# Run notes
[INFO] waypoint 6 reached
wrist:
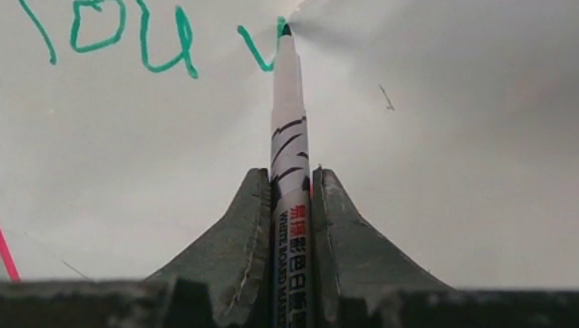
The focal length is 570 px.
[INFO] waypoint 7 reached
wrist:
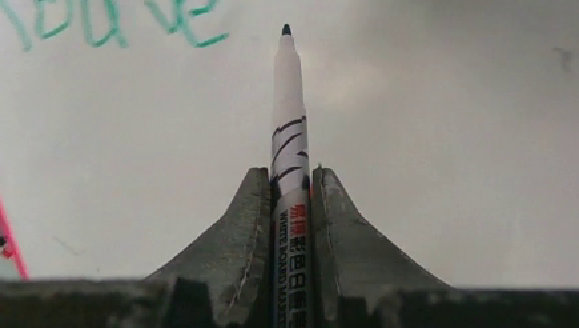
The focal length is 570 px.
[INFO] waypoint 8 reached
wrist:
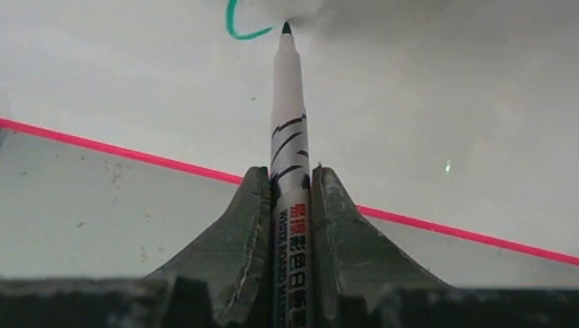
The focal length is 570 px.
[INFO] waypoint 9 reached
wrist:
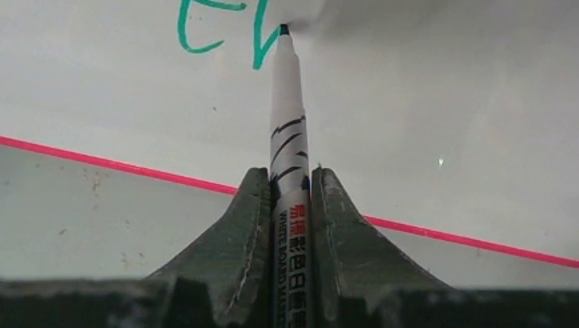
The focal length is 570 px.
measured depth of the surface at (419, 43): 7 in.
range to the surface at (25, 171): 11 in.
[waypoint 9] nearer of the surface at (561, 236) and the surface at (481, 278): The surface at (561, 236).
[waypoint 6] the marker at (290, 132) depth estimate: 6 in.
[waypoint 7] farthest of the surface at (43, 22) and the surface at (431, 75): The surface at (43, 22).
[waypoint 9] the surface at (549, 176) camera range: 9 in.
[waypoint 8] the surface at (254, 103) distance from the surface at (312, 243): 5 in.
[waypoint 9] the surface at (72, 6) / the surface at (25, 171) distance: 5 in.
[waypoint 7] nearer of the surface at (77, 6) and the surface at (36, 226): The surface at (77, 6).
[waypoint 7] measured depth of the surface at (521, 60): 9 in.
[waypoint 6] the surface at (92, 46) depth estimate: 8 in.
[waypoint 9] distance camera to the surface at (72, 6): 7 in.
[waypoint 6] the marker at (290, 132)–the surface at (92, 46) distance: 4 in.
